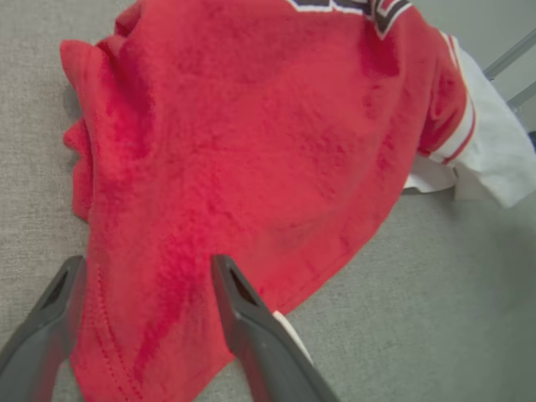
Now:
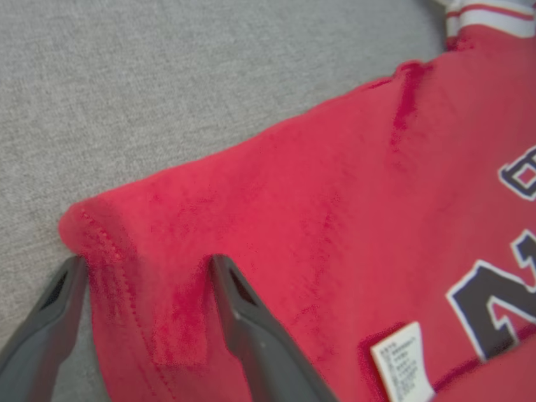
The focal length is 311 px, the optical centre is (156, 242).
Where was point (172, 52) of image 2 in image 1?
out of view
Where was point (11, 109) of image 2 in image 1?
out of view
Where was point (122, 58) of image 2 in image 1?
out of view
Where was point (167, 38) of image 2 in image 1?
out of view
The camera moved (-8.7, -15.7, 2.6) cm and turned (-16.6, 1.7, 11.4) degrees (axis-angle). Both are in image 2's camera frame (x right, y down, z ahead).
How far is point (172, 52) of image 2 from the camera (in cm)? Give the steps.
In image 1: out of view, so can't triangulate
Estimated depth ≈ 13.9 cm
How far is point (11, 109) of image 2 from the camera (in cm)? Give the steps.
In image 1: out of view, so can't triangulate
Estimated depth ≈ 11.5 cm
